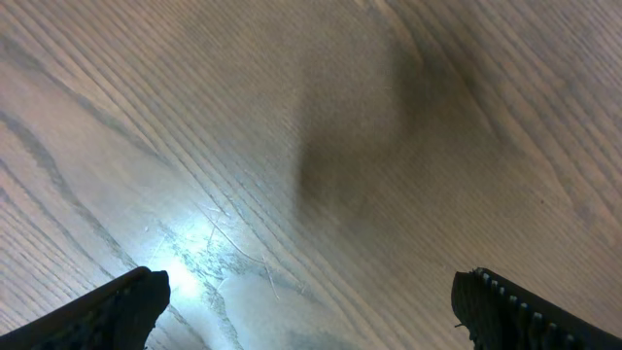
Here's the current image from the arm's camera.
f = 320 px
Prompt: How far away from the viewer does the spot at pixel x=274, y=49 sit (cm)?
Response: ~23.1 centimeters

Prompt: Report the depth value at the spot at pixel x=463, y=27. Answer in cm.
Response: ~24.0 centimeters

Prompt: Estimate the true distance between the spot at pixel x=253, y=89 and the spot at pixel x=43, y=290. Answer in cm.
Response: ~20.5 centimeters

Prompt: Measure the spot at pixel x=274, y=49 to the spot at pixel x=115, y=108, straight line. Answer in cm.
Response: ~12.2 centimeters

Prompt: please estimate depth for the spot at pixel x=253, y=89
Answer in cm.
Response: ~23.0 centimeters

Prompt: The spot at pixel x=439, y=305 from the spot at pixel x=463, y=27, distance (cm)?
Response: ~21.2 centimeters

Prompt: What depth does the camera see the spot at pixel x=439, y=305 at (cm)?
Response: ~23.7 centimeters

